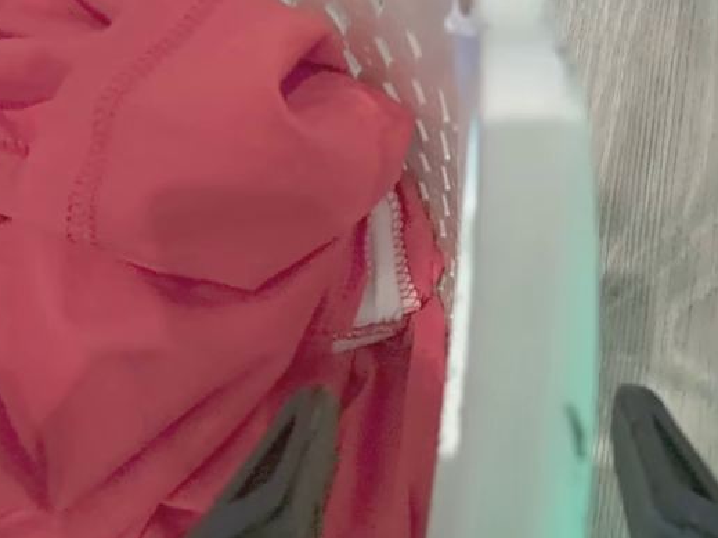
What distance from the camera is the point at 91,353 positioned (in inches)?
6.30

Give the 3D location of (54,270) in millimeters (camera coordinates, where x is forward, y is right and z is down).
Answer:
(160, -66, 0)

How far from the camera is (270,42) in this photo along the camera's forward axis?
0.14 m

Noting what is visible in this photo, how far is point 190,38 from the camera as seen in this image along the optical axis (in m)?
0.14

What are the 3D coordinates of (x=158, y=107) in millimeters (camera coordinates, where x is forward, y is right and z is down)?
(136, -37, -30)

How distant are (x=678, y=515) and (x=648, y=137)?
0.17m

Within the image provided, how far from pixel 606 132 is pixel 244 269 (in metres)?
0.14

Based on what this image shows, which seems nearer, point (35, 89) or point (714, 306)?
point (35, 89)

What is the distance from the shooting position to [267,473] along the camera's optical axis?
3.55 inches

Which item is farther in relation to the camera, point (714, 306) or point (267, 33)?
point (714, 306)

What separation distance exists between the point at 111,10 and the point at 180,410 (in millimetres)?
86

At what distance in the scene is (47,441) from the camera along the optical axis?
162 mm

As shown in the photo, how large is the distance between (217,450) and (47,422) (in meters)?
0.04

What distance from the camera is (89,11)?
156 mm

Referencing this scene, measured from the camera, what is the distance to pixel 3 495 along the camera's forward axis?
0.549 feet

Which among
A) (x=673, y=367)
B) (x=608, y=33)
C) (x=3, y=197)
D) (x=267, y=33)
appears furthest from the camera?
(x=608, y=33)

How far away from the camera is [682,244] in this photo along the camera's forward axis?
0.681 feet

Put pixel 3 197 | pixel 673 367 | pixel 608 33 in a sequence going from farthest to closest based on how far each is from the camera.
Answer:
pixel 608 33, pixel 673 367, pixel 3 197

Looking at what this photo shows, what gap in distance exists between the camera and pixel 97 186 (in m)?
0.14

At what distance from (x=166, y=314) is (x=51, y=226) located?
0.03 metres

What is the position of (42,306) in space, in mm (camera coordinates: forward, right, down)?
(162, -69, 8)

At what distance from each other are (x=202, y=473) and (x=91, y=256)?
0.06 meters

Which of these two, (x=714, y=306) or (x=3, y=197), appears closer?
(x=3, y=197)
